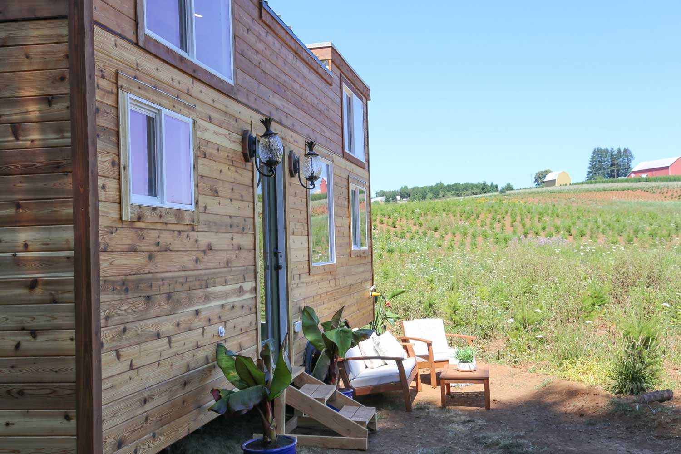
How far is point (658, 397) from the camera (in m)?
6.016
